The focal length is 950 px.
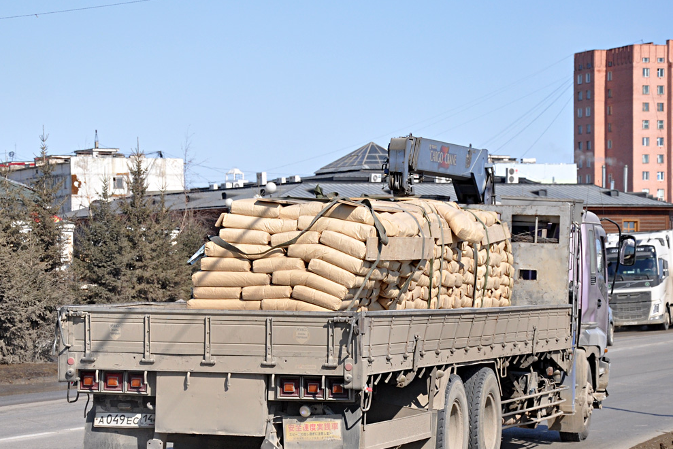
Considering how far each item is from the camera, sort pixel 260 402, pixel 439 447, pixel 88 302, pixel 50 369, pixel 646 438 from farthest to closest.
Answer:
pixel 88 302, pixel 50 369, pixel 646 438, pixel 439 447, pixel 260 402

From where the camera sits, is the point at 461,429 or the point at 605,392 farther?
the point at 605,392

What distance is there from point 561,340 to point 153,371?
5.43 metres

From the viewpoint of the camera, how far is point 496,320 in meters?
9.08

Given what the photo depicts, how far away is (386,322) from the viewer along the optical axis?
7.08m

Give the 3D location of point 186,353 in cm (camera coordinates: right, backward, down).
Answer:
(-114, -721, 98)

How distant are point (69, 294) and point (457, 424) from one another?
51.3 feet

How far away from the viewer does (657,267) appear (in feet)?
115

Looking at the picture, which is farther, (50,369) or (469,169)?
(50,369)

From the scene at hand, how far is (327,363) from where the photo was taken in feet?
22.5

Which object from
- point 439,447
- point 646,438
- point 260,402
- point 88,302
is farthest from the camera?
point 88,302

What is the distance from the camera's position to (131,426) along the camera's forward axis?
7.48 metres

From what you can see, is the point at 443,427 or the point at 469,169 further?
the point at 469,169

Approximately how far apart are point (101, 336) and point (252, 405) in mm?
1401

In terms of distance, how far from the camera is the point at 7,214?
2260cm

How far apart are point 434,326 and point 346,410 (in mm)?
1234

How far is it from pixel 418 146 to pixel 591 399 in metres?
3.91

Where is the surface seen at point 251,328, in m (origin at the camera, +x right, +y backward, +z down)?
(-0.63, -7.06, 0.77)

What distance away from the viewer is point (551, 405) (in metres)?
11.0

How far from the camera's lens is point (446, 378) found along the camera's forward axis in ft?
27.1

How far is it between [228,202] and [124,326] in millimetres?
1954

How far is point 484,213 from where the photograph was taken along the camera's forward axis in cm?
1026

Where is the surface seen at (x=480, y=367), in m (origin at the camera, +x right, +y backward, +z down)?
(1.41, -9.29, 1.40)
